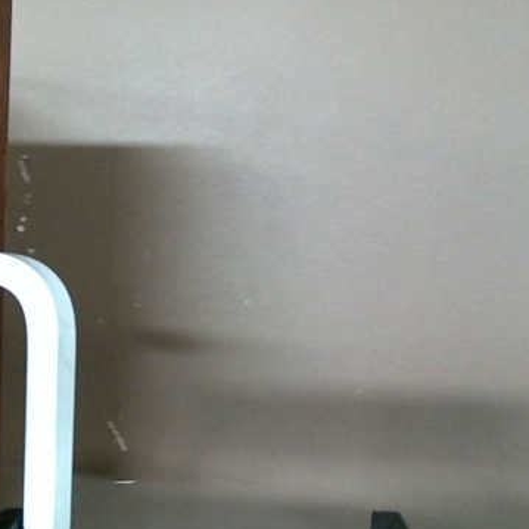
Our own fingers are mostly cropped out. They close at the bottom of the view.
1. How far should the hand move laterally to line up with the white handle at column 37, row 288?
Roughly 3.9 cm to the left for the white handle at column 37, row 288.
